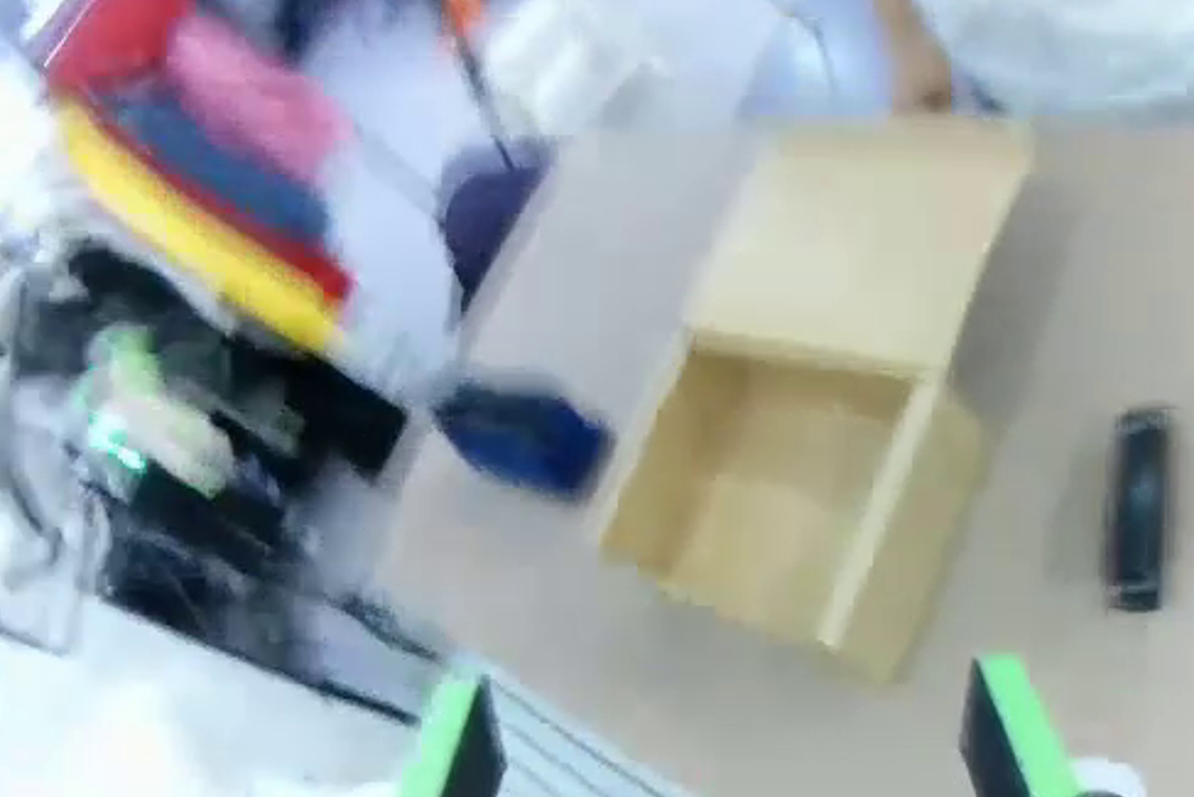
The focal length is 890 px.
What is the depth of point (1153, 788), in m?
0.436
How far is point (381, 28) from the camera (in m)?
4.904
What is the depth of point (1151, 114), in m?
0.673
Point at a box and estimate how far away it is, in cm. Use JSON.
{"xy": [805, 452], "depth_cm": 68.6}
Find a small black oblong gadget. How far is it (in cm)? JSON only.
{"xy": [1143, 432], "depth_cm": 49.5}
